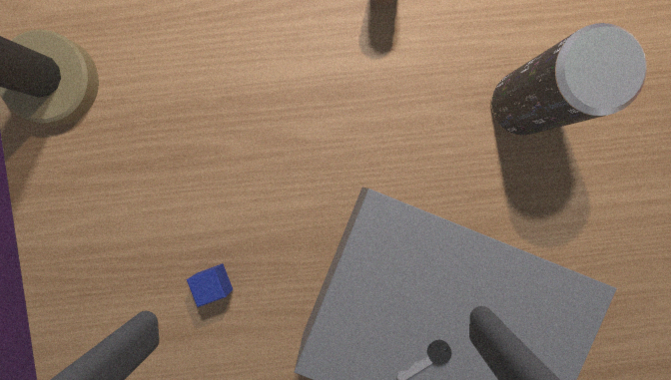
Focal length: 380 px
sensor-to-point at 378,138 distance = 39 centimetres
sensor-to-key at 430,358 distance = 31 centimetres
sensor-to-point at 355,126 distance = 39 centimetres
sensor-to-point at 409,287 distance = 31 centimetres
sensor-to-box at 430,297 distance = 31 centimetres
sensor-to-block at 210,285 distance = 37 centimetres
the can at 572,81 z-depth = 27 centimetres
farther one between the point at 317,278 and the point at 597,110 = The point at 317,278
